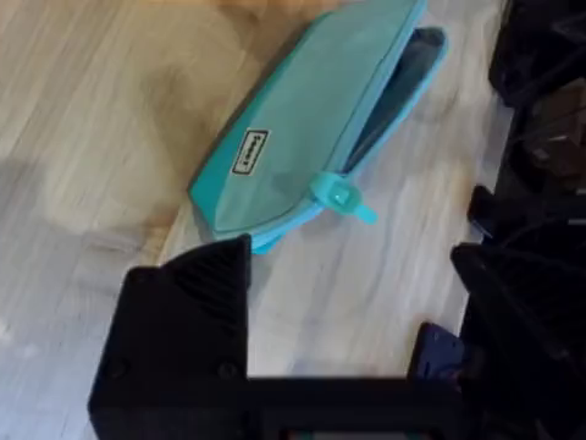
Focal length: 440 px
**Question:** Pixel <319, 193>: more than 110 millimetres from the lens or not?
**Answer:** Yep

**Question:** Figure out the depth difference between pixel <324, 279> and the closer pixel <109, 82>
In millimeters, please.
**Answer:** 113 millimetres

**Question:** Depth to pixel <188, 157>, please. In millimeters, please.
**Answer:** 308 millimetres

**Question:** Given pixel <161, 159> and pixel <253, 292>, return the one closer to the camera.
**Answer:** Pixel <161, 159>

**Question:** depth of pixel <276, 58>
In millimeters, please.
**Answer:** 361 millimetres

